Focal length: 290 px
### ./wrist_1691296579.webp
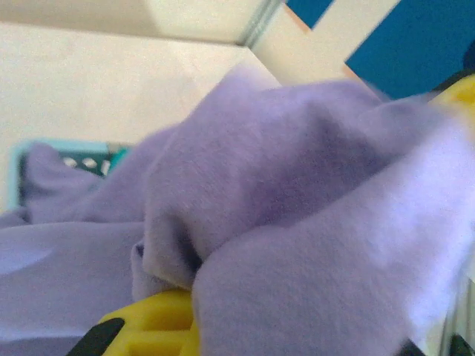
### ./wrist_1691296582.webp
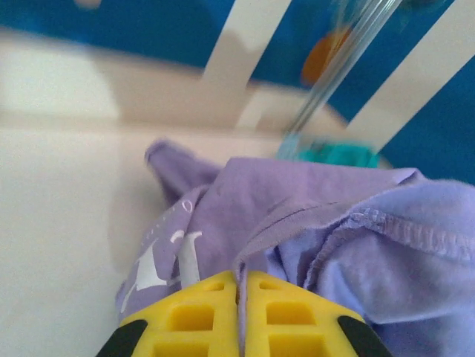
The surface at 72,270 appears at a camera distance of 13 in.
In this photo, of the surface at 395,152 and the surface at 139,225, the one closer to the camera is the surface at 139,225.
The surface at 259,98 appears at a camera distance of 29 in.
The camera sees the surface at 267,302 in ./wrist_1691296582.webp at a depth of 3 in.
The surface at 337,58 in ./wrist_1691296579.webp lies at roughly 26 in from the camera.
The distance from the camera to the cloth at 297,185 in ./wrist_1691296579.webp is 3 in.
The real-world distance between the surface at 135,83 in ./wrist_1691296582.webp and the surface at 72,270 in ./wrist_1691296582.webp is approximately 13 in.
